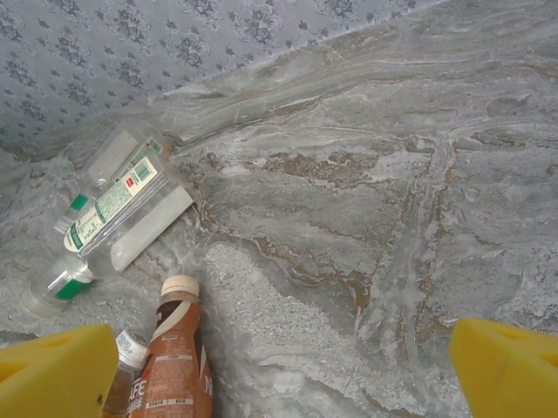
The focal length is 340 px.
If the image were rotated a full 360 degrees, which side would the bottle at <173, 387> be on, right or left?
left

Which side edge, left or right, could the bottle at <173, 387> reach with the shorter sideways trip?
left

